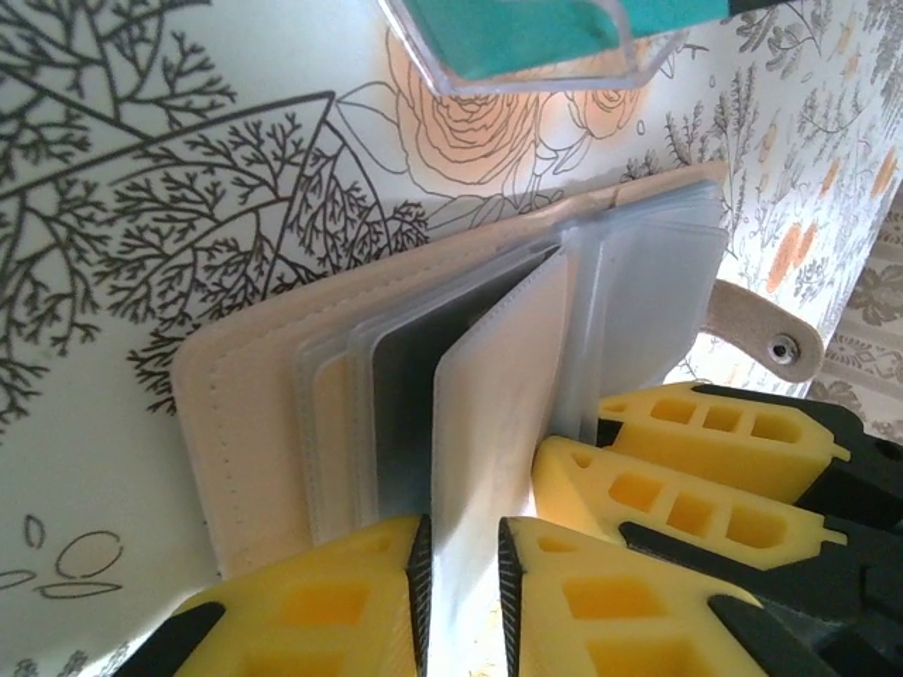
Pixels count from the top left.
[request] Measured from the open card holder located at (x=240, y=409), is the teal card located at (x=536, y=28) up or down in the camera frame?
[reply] Up.
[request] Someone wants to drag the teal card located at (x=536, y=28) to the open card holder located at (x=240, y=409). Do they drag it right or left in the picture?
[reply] Left.
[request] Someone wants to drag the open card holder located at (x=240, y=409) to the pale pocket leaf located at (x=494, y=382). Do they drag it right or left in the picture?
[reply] Right.
